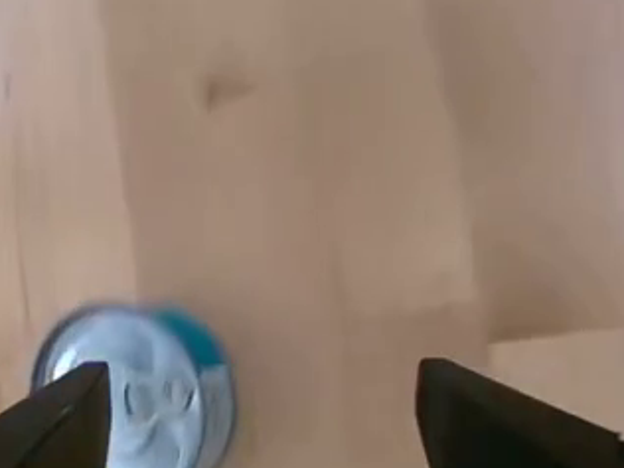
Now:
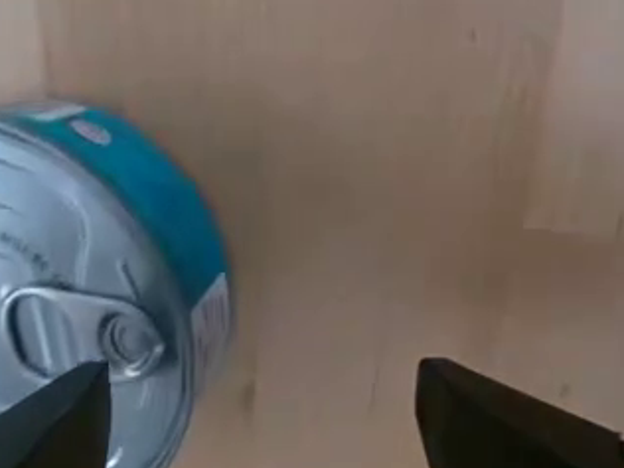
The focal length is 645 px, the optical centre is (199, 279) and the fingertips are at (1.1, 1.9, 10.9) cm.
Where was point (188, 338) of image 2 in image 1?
[201, 389]
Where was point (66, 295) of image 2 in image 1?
[148, 380]
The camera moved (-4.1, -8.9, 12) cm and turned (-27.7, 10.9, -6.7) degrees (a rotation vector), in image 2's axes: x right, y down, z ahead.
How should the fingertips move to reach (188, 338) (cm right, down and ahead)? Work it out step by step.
In image 1: (201, 389)
Lens distortion: small
Without the rotation = (201, 389) rotated by (27.7, -10.9, 6.7) degrees = (78, 60)
Shift in y = 60 − 338 = -278 px
Pixels from centre = 60 − 279 = -219 px
Depth = (focal length × move down − pixels from centre × move ahead) ÷ shift = (645 × (-8.9) − (-219) × 12) ÷ (-278) = (-5740.5 − (-2628)) ÷ (-278) = -3112.5 ÷ (-278) = 11.2 cm
Right of the camera = (x − centre x) × depth ÷ focal length = (188 − 199) × 11.2 ÷ 645 = -0.2 cm
Down from the camera = (y − centre y) × depth ÷ focal length = (338 − 279) × 11.2 ÷ 645 = 1.0 cm
From the fingertips = (right, down, depth) − fingertips = (-0.2, 1.0, 11.2) − (1.1, 1.9, 10.9) = (-1.3, -0.9, 0.3) cm
Between the fingers? maybe
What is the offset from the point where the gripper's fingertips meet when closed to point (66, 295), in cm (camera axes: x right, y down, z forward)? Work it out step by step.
In image 1: (148, 380)
Lens distortion: small
Without the rotation = (148, 380) rotated by (27.7, -10.9, 6.7) degrees = (20, 42)
Shift in y = 42 − 295 = -253 px
Pixels from centre = 42 − 279 = -237 px
Depth = (focal length × move down − pixels from centre × move ahead) ÷ shift = (645 × (-8.9) − (-237) × 12) ÷ (-253) = (-5740.5 − (-2844)) ÷ (-253) = -2896.5 ÷ (-253) = 11.4 cm
Right of the camera = (x − centre x) × depth ÷ focal length = (66 − 199) × 11.4 ÷ 645 = -2.4 cm
Down from the camera = (y − centre y) × depth ÷ focal length = (295 − 279) × 11.4 ÷ 645 = 0.3 cm
From the fingertips = (right, down, depth) − fingertips = (-2.4, 0.3, 11.4) − (1.1, 1.9, 10.9) = (-3.5, -1.6, 0.5) cm
Between the fingers? maybe
